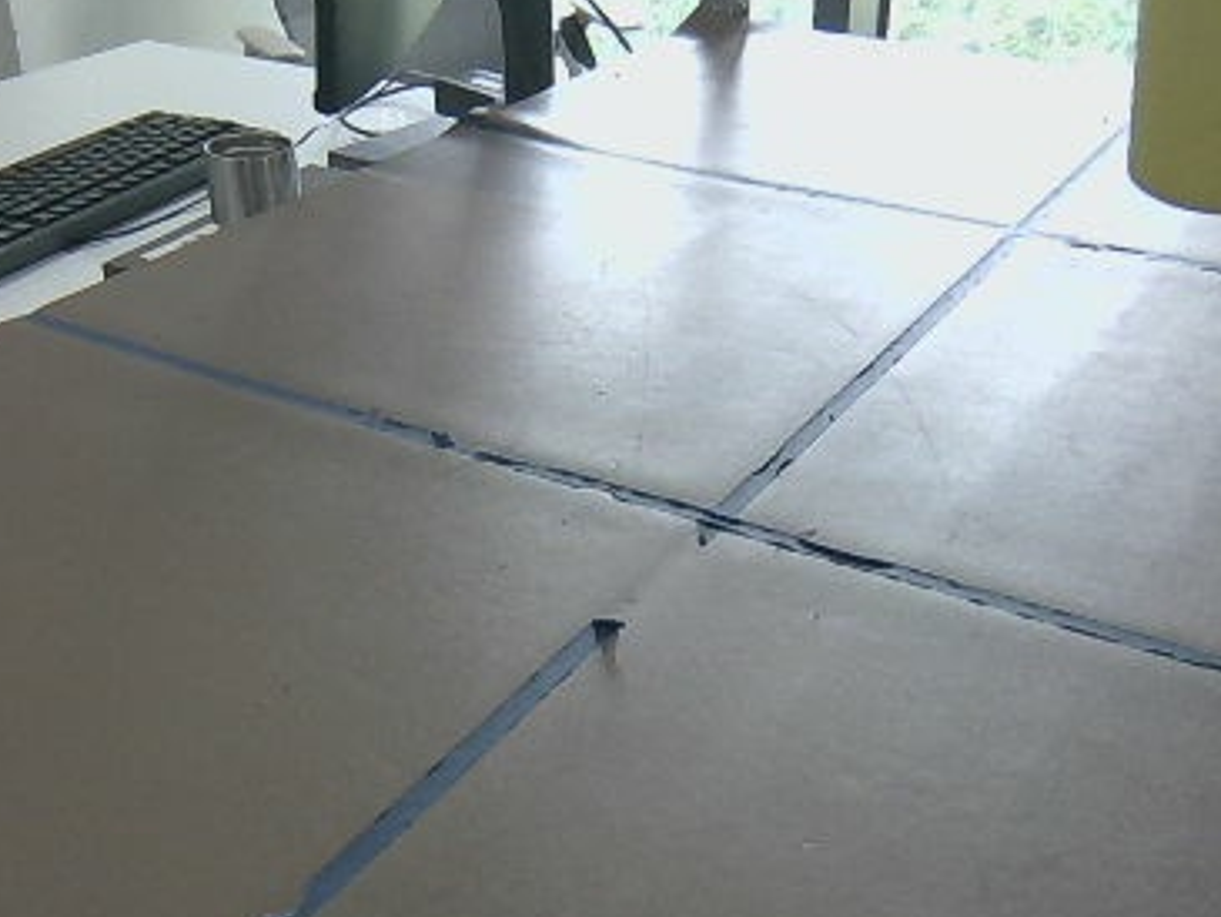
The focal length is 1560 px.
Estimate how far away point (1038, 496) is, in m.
0.648
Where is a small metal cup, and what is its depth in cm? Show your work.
Pixel: (249, 169)
Edge pixels: (207, 183), (296, 169)
Size in the image = √((296 - 207)² + (183 - 169)²) = 90 px
Actual size ≈ 5.6 cm
Distance = focal length · actual size / size in the image = 1560 · 5.6 / 90 = 97.1 cm
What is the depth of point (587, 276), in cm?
85.0
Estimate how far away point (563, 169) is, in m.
1.006
